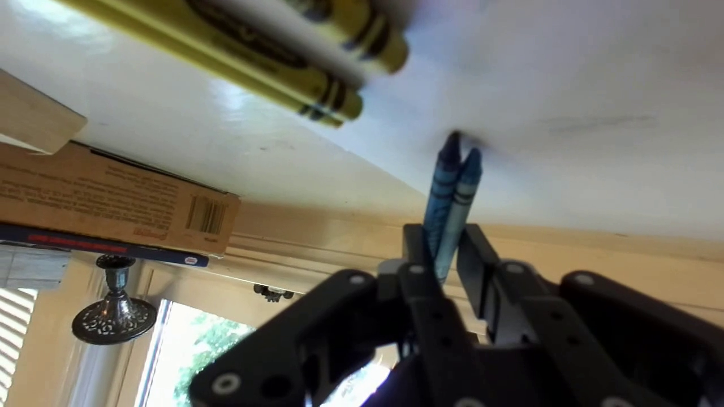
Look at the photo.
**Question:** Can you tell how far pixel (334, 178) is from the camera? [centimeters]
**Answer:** 22.3 centimeters

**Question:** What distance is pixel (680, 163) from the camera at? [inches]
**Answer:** 4.6 inches

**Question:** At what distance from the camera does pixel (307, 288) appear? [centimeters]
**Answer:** 35.4 centimeters

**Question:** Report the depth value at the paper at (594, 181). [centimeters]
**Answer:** 14.7 centimeters

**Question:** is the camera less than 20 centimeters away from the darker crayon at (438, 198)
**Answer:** yes

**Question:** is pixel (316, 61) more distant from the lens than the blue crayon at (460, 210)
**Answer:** no

